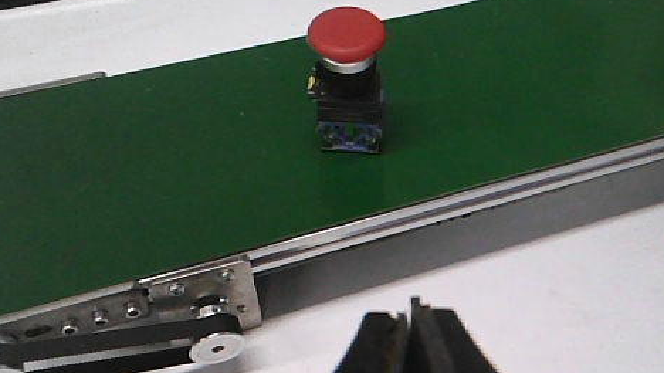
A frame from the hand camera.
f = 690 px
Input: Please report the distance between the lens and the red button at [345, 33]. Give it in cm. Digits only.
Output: 33.1
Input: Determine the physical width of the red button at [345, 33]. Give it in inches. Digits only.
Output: 1.4
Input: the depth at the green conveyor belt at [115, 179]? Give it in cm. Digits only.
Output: 37.1
